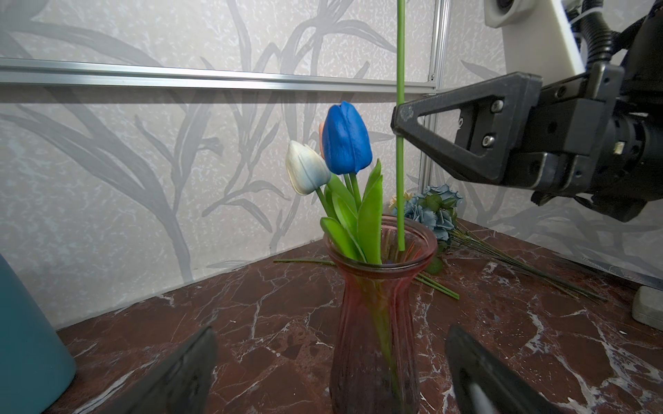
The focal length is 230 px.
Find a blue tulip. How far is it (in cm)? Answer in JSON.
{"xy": [346, 144], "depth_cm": 13.6}
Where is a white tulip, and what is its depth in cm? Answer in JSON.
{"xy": [309, 174], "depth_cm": 19.1}
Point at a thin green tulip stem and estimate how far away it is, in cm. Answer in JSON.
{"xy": [353, 178], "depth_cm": 15.7}
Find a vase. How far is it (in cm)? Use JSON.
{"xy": [374, 381], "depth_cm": 22.2}
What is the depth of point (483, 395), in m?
0.07
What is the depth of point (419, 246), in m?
0.21
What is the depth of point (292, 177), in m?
0.20
